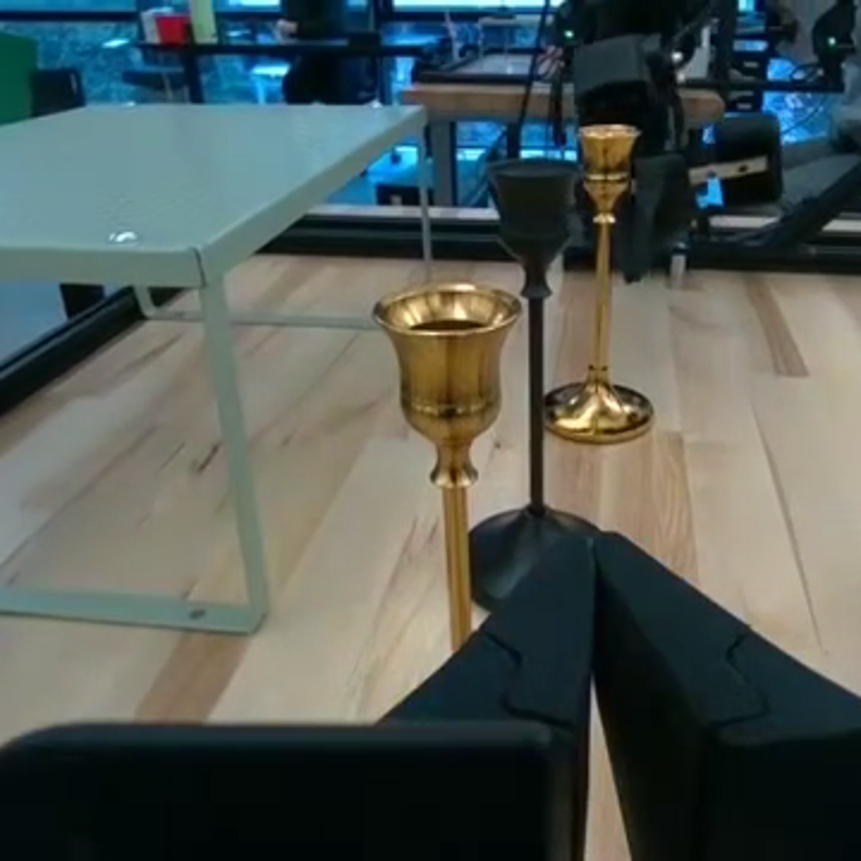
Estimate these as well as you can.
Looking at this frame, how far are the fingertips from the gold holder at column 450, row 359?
7.6 centimetres
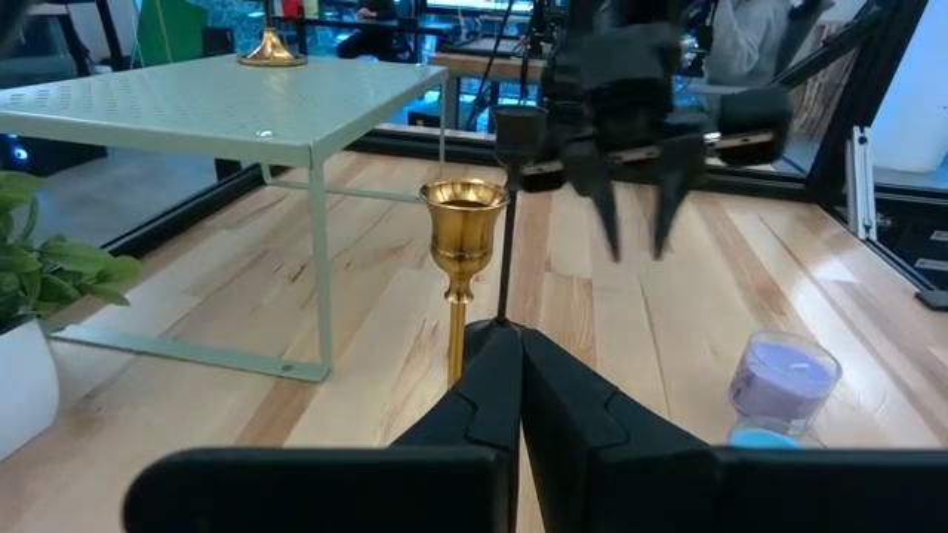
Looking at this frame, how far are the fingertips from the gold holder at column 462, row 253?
7.5 centimetres
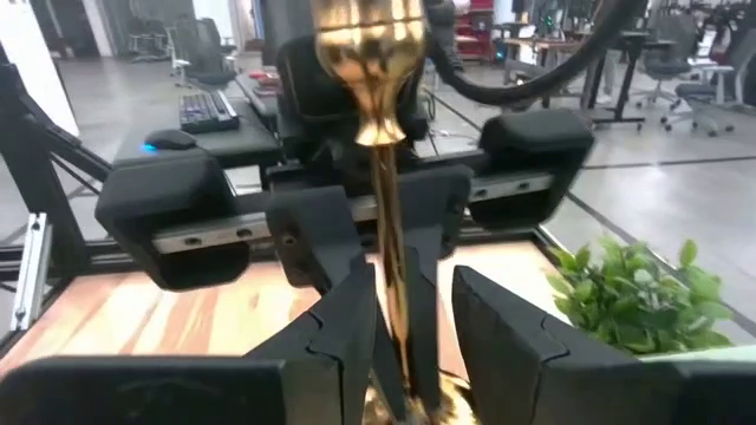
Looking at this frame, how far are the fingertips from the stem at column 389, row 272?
1.3 centimetres
